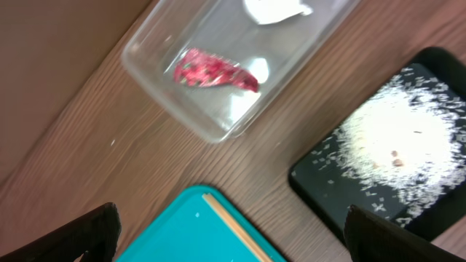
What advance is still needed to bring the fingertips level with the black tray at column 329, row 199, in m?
Around 0.210 m.

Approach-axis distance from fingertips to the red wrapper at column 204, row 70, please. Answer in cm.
Around 30.3 cm.

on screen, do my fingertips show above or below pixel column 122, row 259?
Above.

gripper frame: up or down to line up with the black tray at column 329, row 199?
Down.

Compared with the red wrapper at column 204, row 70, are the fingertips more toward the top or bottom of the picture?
Bottom.

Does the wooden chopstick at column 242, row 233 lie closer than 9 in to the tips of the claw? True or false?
False.

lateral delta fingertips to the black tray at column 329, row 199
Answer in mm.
148 mm to the right.

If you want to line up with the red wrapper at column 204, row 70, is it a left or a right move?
Left.

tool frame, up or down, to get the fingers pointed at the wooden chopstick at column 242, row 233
Down.

